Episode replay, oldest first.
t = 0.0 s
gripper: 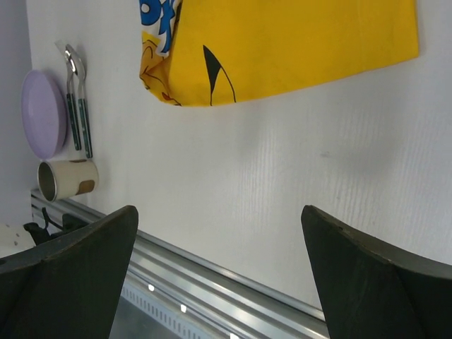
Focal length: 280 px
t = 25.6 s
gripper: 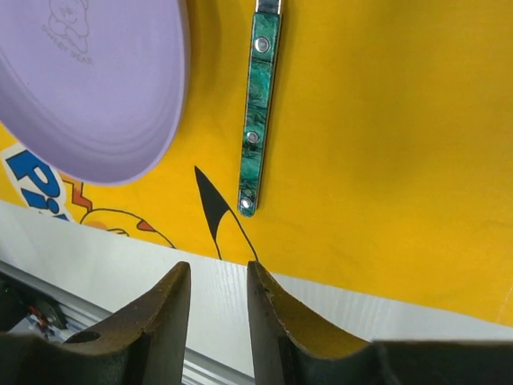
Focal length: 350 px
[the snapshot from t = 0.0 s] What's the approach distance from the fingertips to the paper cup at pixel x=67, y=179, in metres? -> Approx. 0.229 m.
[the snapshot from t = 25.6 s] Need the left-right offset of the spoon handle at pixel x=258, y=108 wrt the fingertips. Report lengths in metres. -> 0.020 m right, approximately.
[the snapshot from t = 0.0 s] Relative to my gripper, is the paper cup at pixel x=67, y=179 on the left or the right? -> That's left.
